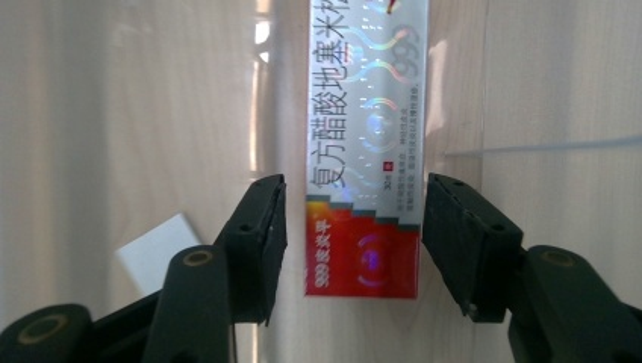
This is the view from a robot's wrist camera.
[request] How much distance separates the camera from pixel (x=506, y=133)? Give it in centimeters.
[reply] 13.4 centimeters
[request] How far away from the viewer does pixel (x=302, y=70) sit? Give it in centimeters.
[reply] 13.5 centimeters
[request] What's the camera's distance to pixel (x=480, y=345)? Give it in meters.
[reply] 0.139 meters
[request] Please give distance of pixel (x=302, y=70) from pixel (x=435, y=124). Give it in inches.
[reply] 2.3 inches
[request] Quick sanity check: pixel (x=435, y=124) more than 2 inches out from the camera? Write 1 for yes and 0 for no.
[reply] 1
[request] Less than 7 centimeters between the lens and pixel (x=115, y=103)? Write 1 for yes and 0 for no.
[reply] 0
